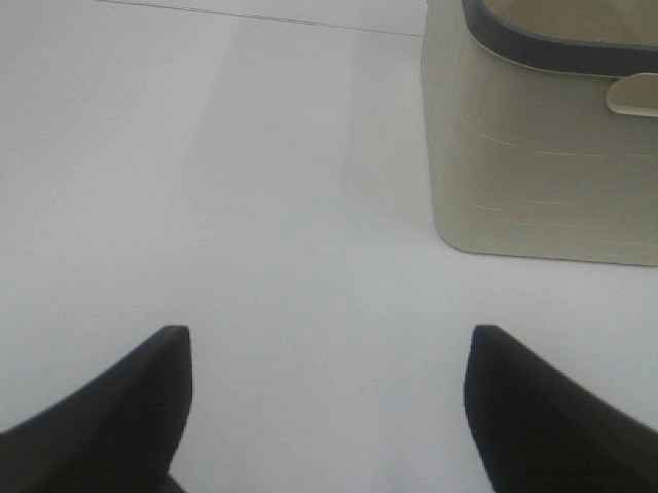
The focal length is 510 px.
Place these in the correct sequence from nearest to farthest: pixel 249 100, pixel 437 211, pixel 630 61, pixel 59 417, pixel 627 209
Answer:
pixel 59 417 → pixel 630 61 → pixel 627 209 → pixel 437 211 → pixel 249 100

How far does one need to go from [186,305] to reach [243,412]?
0.317 feet

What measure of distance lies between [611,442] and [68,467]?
0.073 m

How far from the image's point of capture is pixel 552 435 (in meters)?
0.082

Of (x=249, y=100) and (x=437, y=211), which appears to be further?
(x=249, y=100)

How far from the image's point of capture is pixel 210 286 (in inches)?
16.07

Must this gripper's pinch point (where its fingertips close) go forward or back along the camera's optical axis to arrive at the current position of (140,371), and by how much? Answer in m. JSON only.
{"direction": "back", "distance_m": 0.027}

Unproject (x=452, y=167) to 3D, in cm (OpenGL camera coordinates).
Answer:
(9.3, 4.6, -38.7)

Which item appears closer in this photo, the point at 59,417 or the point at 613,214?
the point at 59,417

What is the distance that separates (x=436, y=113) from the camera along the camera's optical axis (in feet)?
1.483

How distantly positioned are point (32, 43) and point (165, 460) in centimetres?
64.7

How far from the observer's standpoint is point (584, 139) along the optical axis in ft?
1.051

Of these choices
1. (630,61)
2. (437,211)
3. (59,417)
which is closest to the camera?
(59,417)

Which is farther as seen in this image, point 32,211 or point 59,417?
point 32,211

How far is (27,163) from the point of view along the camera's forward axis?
481mm

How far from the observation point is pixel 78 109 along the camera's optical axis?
0.534 m

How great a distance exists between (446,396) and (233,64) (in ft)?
1.431

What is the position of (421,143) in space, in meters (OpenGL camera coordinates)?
(0.095, 0.088, -0.530)

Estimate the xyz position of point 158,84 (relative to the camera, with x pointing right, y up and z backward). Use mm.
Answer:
(-187, 158, -567)

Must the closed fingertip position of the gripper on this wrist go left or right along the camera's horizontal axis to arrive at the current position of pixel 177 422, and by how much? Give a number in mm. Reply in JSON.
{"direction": "left", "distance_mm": 32}

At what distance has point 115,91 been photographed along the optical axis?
555 mm

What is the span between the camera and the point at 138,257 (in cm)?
42.2

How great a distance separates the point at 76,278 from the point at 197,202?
11.6 centimetres

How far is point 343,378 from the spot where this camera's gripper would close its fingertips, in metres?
0.256

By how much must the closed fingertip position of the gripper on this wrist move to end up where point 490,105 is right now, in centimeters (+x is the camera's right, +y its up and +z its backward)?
(9.9, 10.7, -19.6)

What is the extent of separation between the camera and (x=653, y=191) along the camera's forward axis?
1.163ft

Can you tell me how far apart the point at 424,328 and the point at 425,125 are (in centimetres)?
23.9
